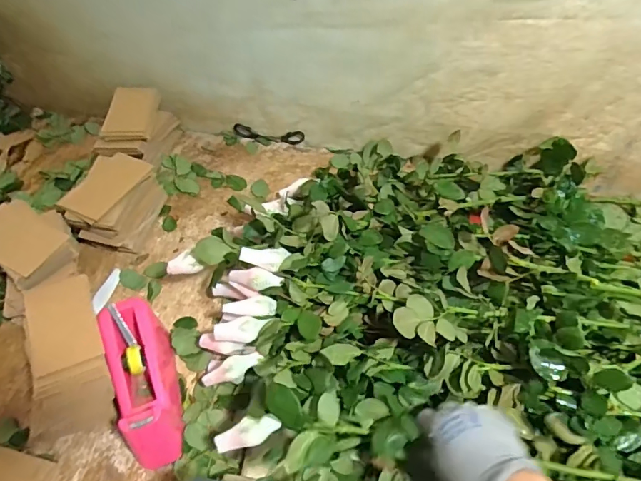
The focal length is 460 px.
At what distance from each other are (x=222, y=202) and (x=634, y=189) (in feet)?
2.724

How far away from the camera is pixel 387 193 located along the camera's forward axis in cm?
86.1

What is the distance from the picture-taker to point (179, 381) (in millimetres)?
657

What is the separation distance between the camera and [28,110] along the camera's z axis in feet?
3.412

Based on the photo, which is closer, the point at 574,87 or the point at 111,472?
the point at 111,472

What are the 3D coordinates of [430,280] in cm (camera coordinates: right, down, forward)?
(16.0, 5.7, 66.2)

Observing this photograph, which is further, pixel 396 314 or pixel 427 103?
pixel 427 103

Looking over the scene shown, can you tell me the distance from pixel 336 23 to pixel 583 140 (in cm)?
51.0

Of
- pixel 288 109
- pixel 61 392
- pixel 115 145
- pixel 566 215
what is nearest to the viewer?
pixel 61 392

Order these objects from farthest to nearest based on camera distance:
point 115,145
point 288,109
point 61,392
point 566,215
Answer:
point 288,109
point 115,145
point 566,215
point 61,392

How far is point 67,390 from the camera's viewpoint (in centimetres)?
59.0

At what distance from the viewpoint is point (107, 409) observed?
631 millimetres

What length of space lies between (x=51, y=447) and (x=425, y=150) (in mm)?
812

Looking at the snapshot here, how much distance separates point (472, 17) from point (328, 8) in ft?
0.770

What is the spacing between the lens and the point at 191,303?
0.750 metres

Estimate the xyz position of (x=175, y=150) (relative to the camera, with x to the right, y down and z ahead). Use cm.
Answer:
(-30.6, -19.1, 96.7)

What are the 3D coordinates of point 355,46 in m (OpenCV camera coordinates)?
(0.060, -0.331, 0.782)

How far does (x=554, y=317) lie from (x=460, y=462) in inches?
11.35

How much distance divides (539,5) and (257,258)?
22.81 inches

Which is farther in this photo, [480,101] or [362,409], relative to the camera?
[480,101]

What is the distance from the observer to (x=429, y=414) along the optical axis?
49.2cm

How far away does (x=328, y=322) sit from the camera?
62.1 centimetres

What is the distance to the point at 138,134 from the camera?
84.4 cm
